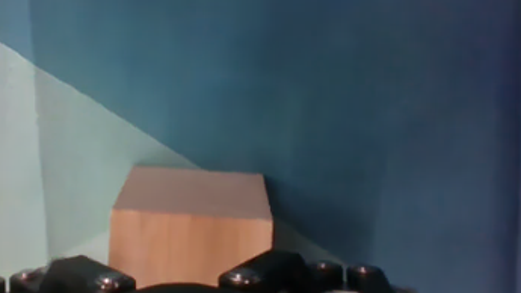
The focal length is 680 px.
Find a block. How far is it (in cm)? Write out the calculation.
Pixel: (192, 224)
Opposite edges: (110, 225), (271, 233)
Apparent size = sqrt((271 - 110)^2 + (233 - 225)^2) = 161 px
Physical size ≈ 5.7 cm
Depth = focal length * physical size / apparent size = 680 * 5.7 / 161 = 24.1 cm
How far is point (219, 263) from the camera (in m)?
0.24
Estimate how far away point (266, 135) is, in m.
0.29
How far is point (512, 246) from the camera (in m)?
0.29
